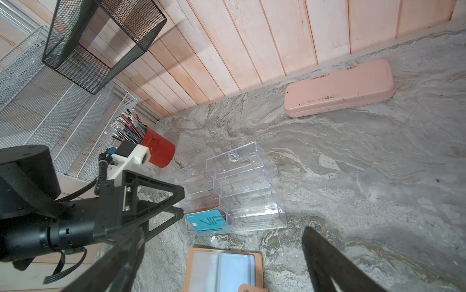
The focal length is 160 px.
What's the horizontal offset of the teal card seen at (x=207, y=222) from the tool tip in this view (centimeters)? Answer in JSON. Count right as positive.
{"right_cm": -3.5}
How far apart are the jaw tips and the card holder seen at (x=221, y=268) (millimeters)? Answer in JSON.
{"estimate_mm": 251}
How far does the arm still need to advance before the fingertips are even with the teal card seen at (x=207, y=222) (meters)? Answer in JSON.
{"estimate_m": 0.163}
